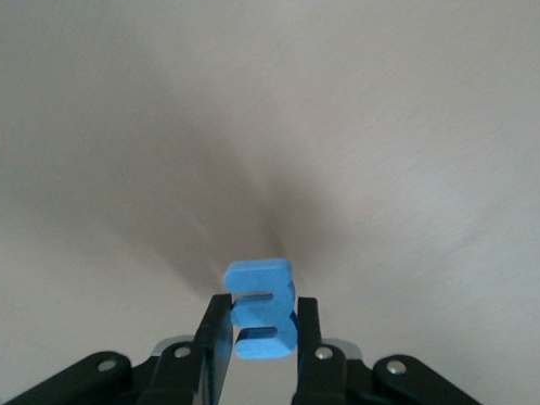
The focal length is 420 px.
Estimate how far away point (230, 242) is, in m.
0.171
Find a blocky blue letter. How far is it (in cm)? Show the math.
Position in the image: (259, 282)
Opposite edges: (230, 313), (294, 305)
Size in pixels = sqrt((294 - 230)^2 + (313 - 305)^2) = 64 px
Real size ≈ 2.3 cm
Distance from the camera = focal length * real size / size in pixels = 420 * 2.3 / 64 = 15.1 cm
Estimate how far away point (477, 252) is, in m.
0.171
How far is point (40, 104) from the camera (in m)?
0.160
